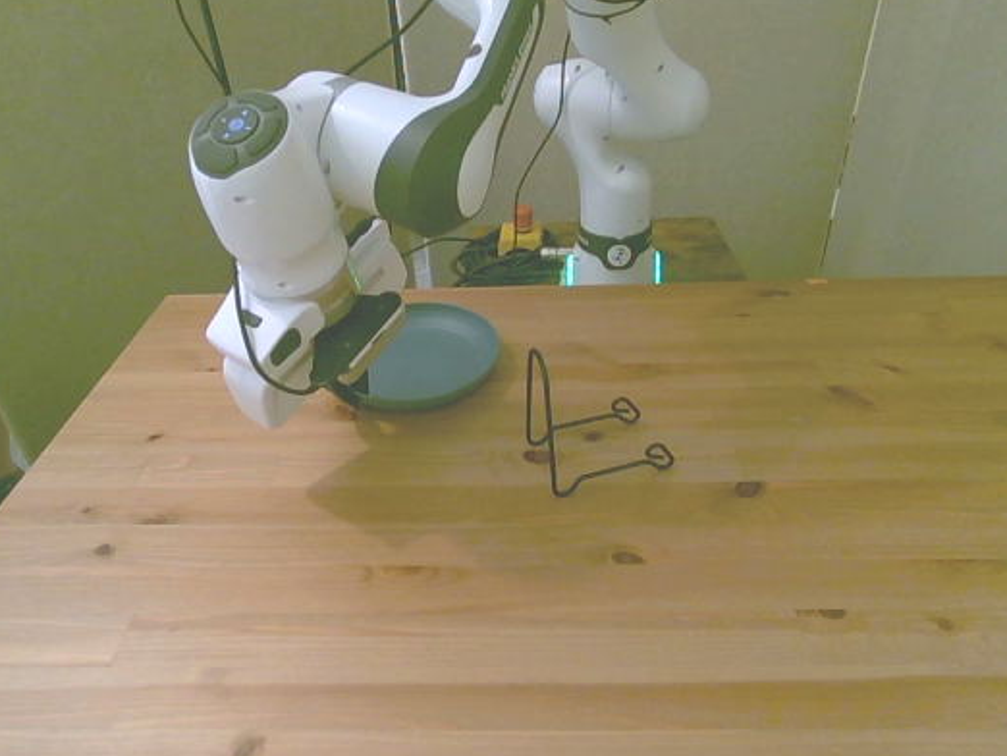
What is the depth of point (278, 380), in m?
0.633
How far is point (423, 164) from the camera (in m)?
0.526
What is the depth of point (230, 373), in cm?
61.2
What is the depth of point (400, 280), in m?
0.729
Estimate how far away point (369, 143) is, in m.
0.541
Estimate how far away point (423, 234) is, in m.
0.569
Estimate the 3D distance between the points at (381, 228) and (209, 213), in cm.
19.0
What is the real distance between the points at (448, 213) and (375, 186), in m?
0.056
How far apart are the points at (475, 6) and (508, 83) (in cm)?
8.4
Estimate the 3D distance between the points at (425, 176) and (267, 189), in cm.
10.7
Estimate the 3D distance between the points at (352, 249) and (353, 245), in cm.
0.4
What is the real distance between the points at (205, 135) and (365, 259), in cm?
19.4
